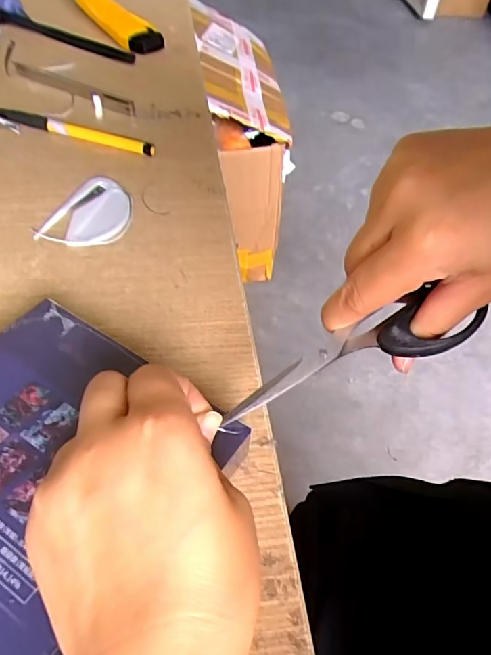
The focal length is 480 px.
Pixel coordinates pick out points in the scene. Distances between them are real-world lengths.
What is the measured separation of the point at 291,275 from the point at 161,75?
93.2 centimetres

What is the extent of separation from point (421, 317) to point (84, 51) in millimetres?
459

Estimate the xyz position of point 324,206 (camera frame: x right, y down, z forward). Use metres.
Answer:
(0.264, -0.400, 1.629)

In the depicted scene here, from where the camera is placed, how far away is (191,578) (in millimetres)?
128

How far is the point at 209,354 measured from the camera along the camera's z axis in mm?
269

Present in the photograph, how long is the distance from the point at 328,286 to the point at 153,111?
3.332ft

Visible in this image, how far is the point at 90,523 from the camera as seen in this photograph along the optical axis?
0.140m

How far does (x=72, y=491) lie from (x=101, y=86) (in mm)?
418

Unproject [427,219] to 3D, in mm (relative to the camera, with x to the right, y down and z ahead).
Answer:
(66, -39, 177)

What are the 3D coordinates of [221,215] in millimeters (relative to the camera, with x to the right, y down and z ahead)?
(-17, -78, 346)

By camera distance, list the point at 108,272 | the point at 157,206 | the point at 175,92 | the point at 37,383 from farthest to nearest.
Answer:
the point at 175,92 > the point at 157,206 > the point at 108,272 > the point at 37,383

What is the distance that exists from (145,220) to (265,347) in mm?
884

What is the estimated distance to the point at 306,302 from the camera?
133.1cm

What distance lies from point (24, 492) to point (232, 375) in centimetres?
11.5

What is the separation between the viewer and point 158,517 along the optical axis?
137mm

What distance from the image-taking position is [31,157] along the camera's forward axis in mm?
374

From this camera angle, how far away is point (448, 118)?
2.172 metres

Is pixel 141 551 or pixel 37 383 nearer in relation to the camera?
pixel 141 551

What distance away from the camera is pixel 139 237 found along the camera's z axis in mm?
327

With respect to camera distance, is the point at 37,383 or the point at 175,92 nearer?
the point at 37,383

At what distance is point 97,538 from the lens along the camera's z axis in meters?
0.138

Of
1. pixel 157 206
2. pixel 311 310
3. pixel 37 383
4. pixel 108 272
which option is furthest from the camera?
pixel 311 310

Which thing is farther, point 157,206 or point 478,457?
point 478,457
